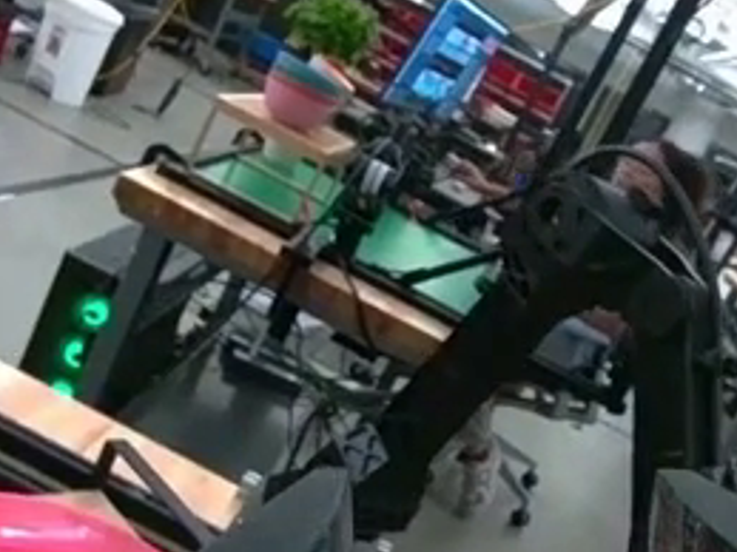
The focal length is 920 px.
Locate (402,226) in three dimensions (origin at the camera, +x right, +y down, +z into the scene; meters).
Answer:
(0.087, -0.117, 2.251)

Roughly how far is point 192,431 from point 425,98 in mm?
1386

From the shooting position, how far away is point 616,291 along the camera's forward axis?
1.739ft

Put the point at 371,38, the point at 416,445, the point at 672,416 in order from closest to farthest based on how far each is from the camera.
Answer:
the point at 672,416
the point at 416,445
the point at 371,38

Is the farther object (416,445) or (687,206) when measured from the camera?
(416,445)

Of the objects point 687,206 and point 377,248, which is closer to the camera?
point 687,206

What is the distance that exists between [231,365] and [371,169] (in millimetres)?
1334

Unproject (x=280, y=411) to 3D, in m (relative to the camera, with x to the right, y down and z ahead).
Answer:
(-0.275, 0.431, 2.921)

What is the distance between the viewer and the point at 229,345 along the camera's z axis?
3.09 metres

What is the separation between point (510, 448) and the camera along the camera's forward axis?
3.82 m

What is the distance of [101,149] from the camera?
5.25m

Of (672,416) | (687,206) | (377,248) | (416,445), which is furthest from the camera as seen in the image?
(377,248)

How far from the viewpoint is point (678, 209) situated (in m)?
0.56

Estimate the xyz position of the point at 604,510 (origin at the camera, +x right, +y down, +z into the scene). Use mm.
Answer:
(1001, 992, 3773)

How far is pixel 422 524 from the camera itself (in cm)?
297.1

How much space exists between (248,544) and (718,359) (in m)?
0.46

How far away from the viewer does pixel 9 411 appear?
2.670ft

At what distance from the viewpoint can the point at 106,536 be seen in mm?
444

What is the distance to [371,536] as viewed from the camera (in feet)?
2.17

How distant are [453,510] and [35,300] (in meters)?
1.62

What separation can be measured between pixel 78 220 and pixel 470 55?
6.243ft

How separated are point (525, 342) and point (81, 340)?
184.0 centimetres
